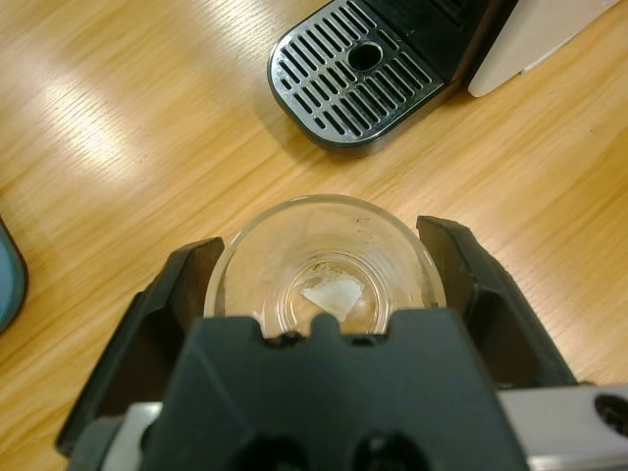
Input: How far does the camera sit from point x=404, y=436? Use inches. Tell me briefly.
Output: The distance from the camera to point x=404, y=436 is 1.6 inches.
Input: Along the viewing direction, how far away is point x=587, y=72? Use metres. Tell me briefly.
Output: In this image, the depth of point x=587, y=72 is roughly 0.182 metres.
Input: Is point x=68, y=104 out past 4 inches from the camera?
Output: Yes.
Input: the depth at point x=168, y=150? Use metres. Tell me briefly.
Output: The estimated depth of point x=168, y=150 from the camera is 0.189 metres.
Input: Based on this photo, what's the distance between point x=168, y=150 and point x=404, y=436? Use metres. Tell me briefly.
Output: From point x=168, y=150 to point x=404, y=436 it is 0.207 metres.
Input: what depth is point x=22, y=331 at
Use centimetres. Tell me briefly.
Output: In this image, the depth of point x=22, y=331 is roughly 17.5 centimetres.
